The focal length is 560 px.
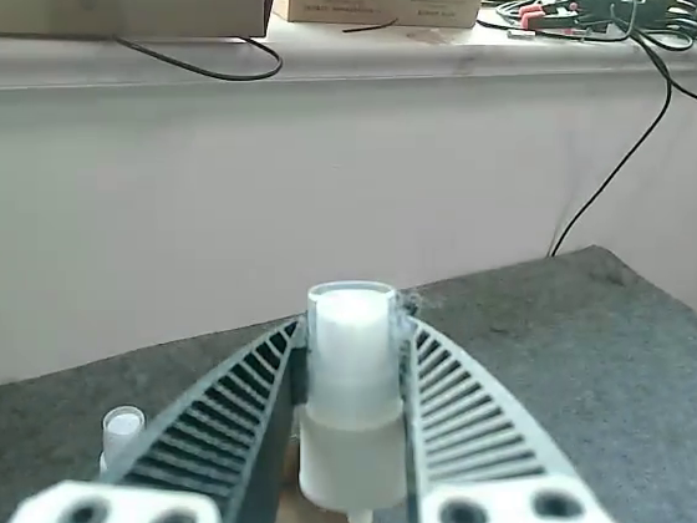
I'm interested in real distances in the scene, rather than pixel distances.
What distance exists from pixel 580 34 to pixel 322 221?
30.1cm

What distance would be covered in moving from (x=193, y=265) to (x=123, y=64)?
7.25 inches

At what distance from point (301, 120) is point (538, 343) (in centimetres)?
32.0

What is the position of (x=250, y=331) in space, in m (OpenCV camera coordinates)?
(-0.092, 0.066, 0.531)

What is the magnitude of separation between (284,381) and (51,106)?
33.3 cm

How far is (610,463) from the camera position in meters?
0.446

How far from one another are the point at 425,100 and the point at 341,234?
0.145m

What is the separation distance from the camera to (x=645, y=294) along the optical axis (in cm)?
67.0

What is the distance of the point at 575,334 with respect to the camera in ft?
1.930

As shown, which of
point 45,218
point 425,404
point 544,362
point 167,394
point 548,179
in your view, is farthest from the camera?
point 548,179

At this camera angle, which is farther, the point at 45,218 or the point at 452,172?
the point at 452,172

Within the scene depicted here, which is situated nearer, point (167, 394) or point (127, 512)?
point (127, 512)

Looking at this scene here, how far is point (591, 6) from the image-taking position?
551 millimetres

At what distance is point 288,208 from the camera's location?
0.495 metres

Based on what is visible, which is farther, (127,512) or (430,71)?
(430,71)

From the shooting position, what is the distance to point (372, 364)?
120 millimetres

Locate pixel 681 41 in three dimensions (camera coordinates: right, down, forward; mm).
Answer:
(343, -226, 582)

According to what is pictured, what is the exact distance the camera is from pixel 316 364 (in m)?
0.123

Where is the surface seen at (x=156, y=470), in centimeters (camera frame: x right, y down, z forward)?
(-3.0, 3.2, 8.7)

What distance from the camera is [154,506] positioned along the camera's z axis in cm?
7.6

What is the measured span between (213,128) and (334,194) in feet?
0.428

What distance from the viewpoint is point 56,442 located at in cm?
40.8

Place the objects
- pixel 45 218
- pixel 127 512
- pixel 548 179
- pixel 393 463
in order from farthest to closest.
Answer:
pixel 548 179, pixel 45 218, pixel 393 463, pixel 127 512
